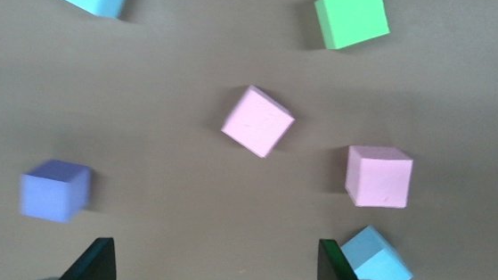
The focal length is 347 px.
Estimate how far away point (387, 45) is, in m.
0.437
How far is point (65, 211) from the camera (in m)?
0.455
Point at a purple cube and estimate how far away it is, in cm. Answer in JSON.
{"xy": [57, 190], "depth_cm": 44.7}
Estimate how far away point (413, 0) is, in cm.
42.3
